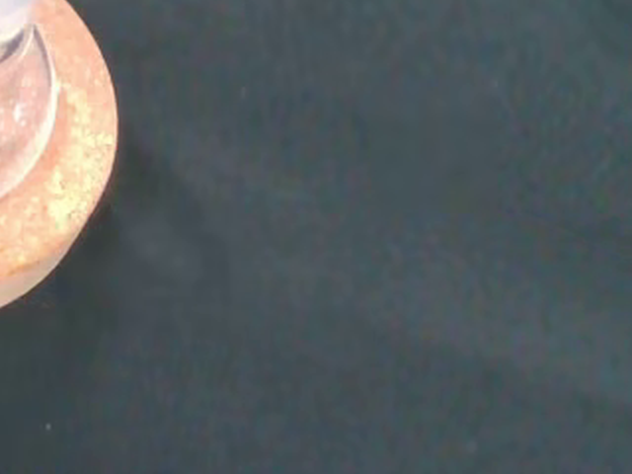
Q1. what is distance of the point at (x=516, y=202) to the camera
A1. 0.327 m

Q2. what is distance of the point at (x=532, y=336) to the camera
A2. 0.315 m

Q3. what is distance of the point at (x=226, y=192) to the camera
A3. 0.293 m

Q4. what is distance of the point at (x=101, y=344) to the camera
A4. 0.268 m

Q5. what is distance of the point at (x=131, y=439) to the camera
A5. 0.264 m

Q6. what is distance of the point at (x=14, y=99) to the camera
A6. 0.234 m

